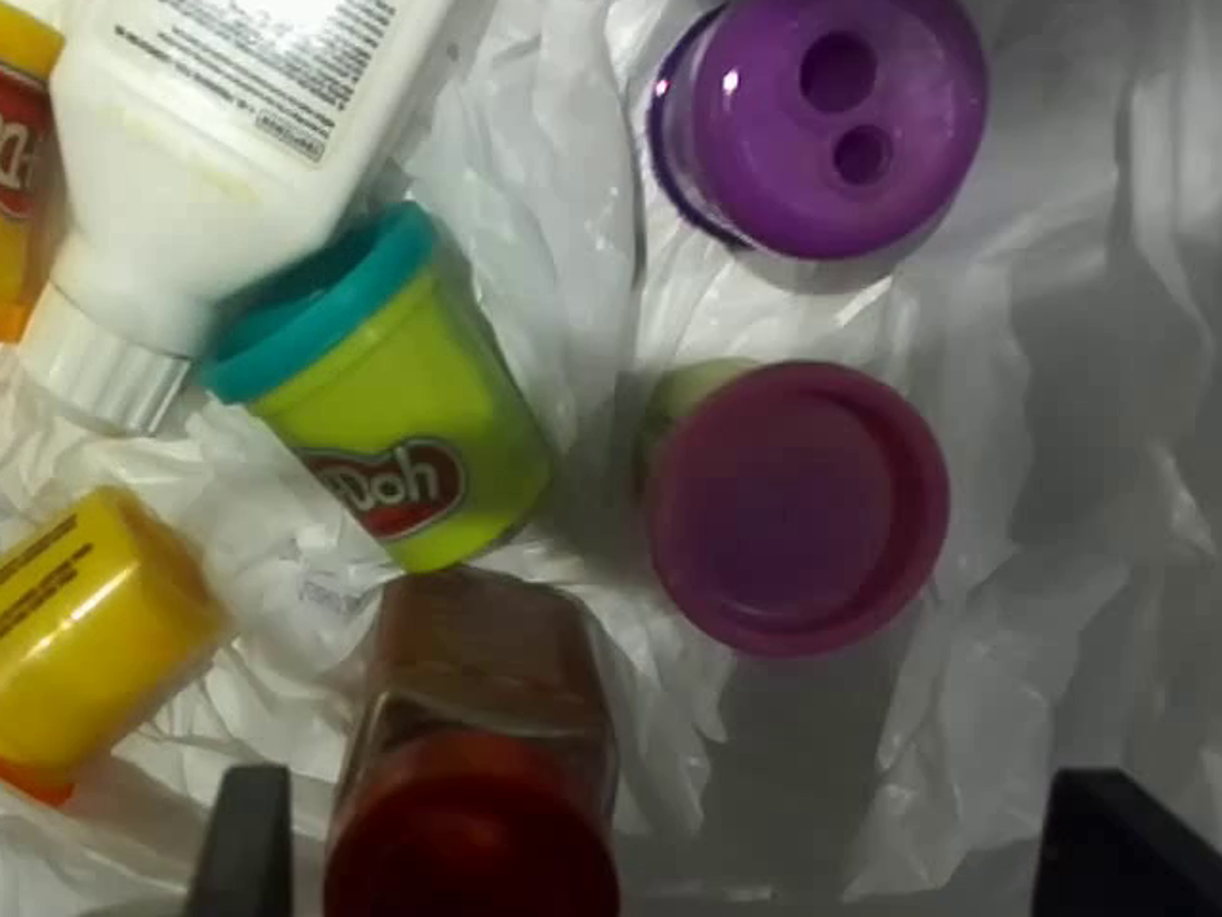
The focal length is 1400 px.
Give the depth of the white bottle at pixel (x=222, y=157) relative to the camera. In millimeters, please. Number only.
242
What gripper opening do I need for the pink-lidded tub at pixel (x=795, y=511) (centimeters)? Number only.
5.3
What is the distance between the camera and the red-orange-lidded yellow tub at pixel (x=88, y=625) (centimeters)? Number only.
26.5
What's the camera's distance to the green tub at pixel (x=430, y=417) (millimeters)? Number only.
251
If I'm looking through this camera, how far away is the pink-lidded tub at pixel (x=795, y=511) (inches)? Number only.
9.6
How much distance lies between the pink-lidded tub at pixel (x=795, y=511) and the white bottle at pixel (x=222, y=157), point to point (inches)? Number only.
4.6
